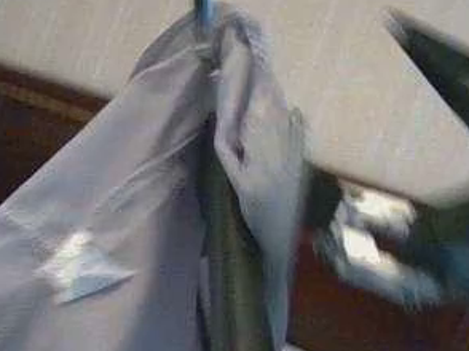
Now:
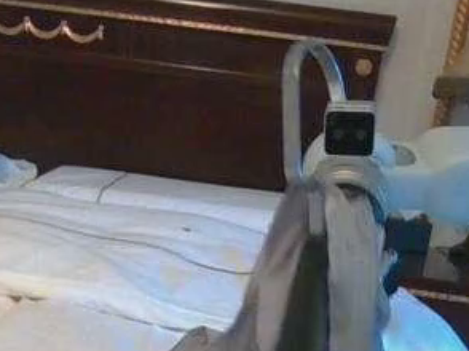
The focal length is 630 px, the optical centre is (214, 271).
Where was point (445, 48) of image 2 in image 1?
out of view
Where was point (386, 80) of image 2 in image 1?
out of view
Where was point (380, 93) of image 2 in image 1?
out of view
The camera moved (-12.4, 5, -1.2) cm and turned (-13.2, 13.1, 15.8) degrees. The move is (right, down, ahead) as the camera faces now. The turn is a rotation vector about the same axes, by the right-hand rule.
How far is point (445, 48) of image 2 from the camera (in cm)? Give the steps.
Same point in image 1: out of view, so can't triangulate
Estimated depth ≈ 174.3 cm
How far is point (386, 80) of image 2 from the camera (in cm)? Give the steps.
Same point in image 1: out of view, so can't triangulate
Estimated depth ≈ 177.7 cm
